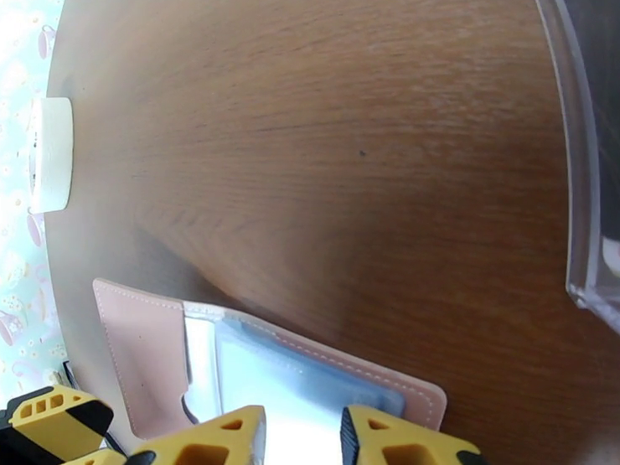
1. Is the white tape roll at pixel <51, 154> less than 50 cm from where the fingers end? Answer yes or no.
Yes
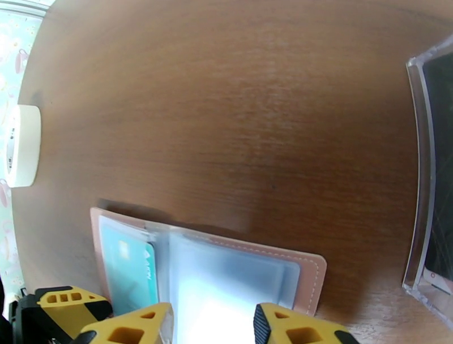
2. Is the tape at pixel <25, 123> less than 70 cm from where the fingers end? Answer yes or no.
Yes
